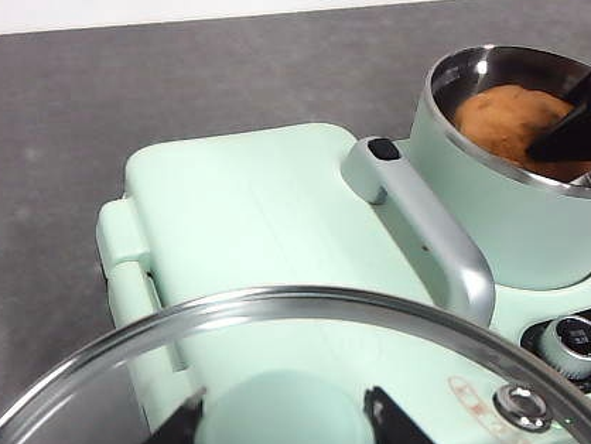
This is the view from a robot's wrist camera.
### I'd like to know the distance between the spot at (164,382) and the pot at (529,222).
The distance is about 27.3 cm.

### Distance from the spot at (9,47) to the spot at (4,143)?
Approximately 15.5 cm.

### What's the camera's distance to the pot at (529,222)?
37.9 cm from the camera.

